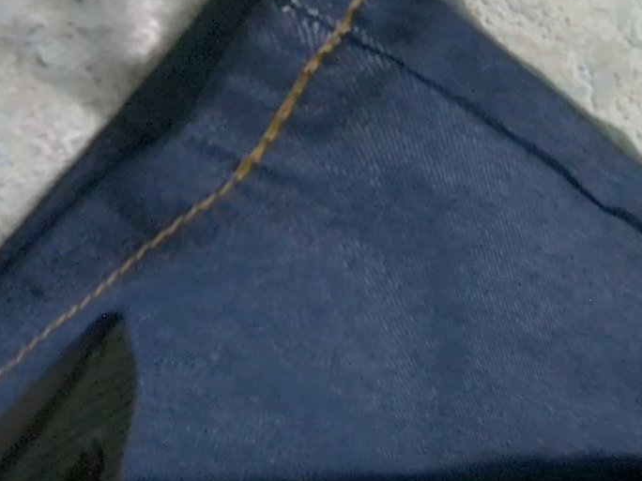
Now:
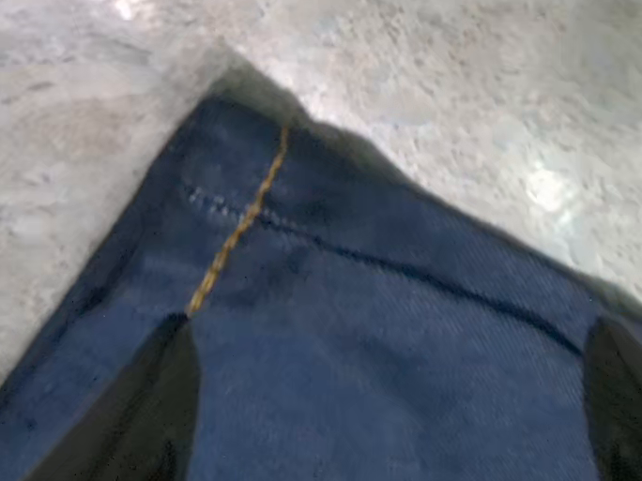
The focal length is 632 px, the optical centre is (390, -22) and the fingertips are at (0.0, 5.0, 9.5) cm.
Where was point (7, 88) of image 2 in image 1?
out of view
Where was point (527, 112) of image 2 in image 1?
out of view
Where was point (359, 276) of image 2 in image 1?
[427, 104]
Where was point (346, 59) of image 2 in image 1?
out of view
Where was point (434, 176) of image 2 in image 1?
[493, 11]
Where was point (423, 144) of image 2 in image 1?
out of view
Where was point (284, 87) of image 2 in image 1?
out of view
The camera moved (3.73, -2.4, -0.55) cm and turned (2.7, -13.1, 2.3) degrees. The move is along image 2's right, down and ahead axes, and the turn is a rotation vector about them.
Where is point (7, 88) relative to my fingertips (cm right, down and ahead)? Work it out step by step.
Match in image 1: out of view, so can't triangulate
Depth ~ 10.0 cm
Right of the camera = (x - centre x) * depth / focal length = (7 - 390) * 10.0 / 632 = -6.1 cm
Down from the camera = (y - centre y) * depth / focal length = (88 - (-22)) * 10.0 / 632 = 1.7 cm
Offset = (right, down, depth) - fingertips = (-6.1, 1.7, 10.0) - (0.0, 5.0, 9.5) = (-6.1, -3.3, 0.5) cm
If I closed now, would that point be between the fingertips? no
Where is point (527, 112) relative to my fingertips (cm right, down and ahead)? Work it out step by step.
Match in image 1: out of view, so can't triangulate
Depth ~ 11.0 cm
Right of the camera = (x - centre x) * depth / focal length = (527 - 390) * 11.0 / 632 = 2.4 cm
Down from the camera = (y - centre y) * depth / focal length = (112 - (-22)) * 11.0 / 632 = 2.3 cm
Offset = (right, down, depth) - fingertips = (2.4, 2.3, 11.0) - (0.0, 5.0, 9.5) = (2.4, -2.7, 1.5) cm
If I closed now, would that point be between the fingertips? no
